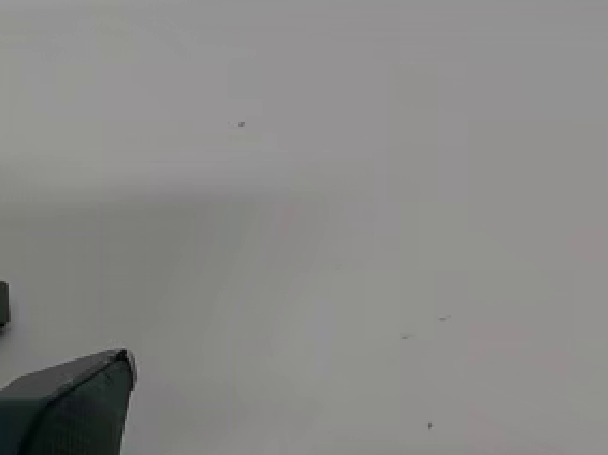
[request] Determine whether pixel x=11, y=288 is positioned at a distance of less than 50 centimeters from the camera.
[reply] Yep
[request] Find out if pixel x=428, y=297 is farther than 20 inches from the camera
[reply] Nope
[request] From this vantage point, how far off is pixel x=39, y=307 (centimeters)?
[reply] 20.4 centimeters
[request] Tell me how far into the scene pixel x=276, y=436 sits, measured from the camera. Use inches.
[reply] 6.4 inches
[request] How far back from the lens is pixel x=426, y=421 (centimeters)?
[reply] 16.4 centimeters
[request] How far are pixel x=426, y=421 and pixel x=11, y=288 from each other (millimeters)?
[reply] 110 millimeters
